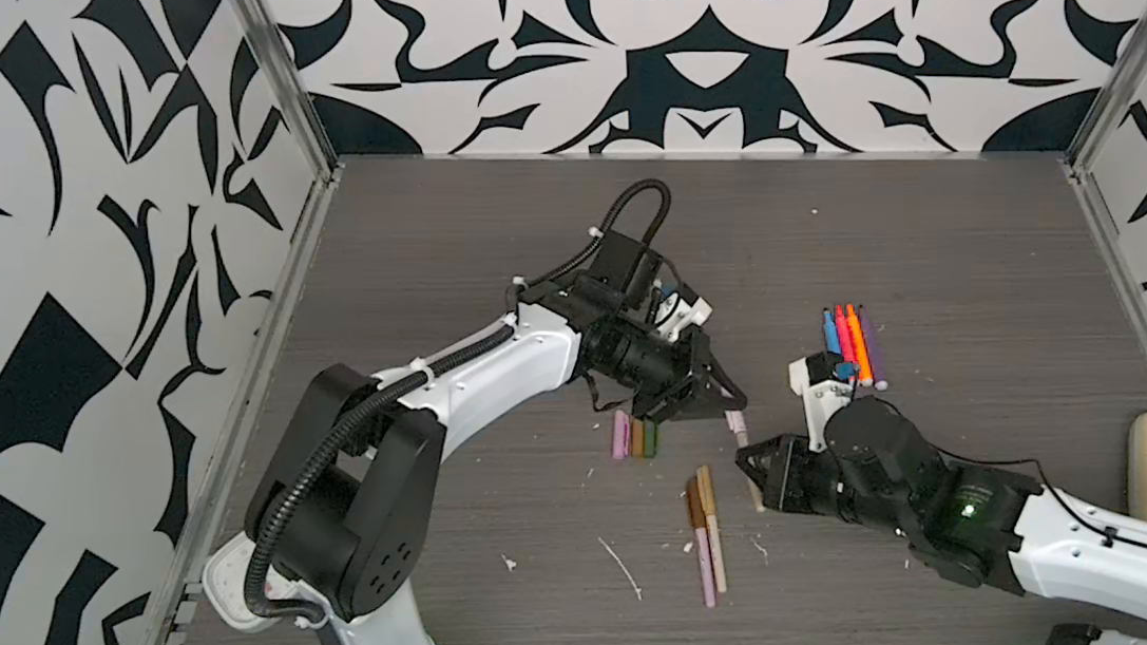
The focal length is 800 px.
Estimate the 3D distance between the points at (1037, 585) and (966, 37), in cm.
79.0
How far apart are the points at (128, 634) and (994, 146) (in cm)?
128.4
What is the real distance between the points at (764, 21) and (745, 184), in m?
0.275
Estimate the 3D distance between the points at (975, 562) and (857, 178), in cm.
76.2
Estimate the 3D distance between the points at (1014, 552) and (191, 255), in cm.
91.8
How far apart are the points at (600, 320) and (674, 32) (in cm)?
56.9
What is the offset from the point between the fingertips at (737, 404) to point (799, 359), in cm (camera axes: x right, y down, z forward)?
5.3, -5.9, -7.6
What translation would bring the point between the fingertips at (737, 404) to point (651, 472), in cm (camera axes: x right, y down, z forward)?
-9.1, 9.3, 7.8
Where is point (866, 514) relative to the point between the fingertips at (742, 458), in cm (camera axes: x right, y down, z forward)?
8.9, 0.7, -14.3
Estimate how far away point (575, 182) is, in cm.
124.3
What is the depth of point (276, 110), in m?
1.152
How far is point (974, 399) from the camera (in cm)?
97.9
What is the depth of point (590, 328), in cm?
66.4
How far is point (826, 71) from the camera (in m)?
1.156
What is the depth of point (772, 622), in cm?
81.1
